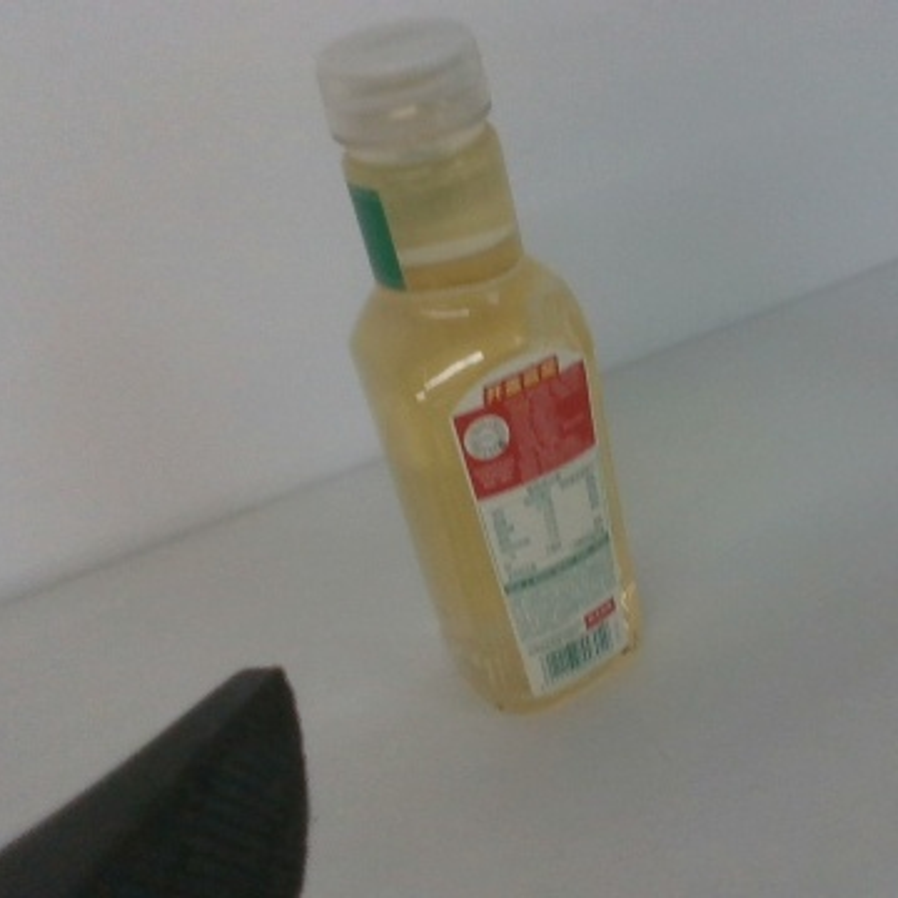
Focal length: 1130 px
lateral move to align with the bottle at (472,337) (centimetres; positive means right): -4.2
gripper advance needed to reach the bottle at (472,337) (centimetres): 18.7
